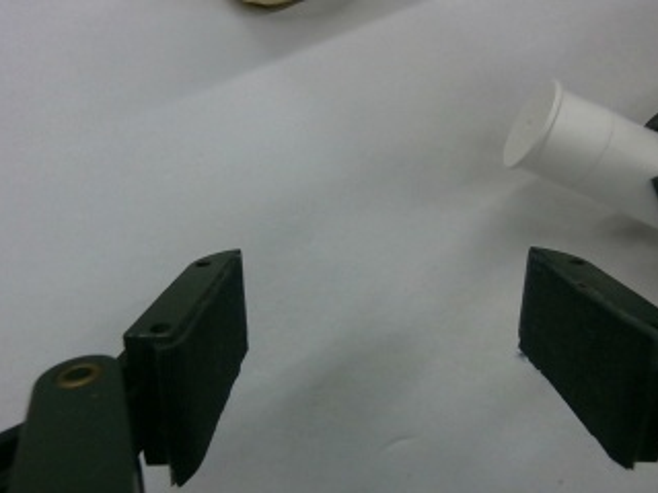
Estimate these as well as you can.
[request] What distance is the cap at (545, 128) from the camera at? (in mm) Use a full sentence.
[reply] The cap at (545, 128) is at a depth of 116 millimetres.
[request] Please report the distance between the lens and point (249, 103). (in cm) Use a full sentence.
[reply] Seen from the camera, point (249, 103) lies at a depth of 19.1 centimetres.
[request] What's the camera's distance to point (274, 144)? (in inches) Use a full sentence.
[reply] In this image, the depth of point (274, 144) is roughly 7.0 inches.
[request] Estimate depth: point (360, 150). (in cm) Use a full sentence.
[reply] From where the picture was taken, point (360, 150) is about 17.4 centimetres away.
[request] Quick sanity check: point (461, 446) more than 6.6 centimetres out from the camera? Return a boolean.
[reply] true
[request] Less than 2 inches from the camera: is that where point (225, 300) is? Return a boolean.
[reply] false
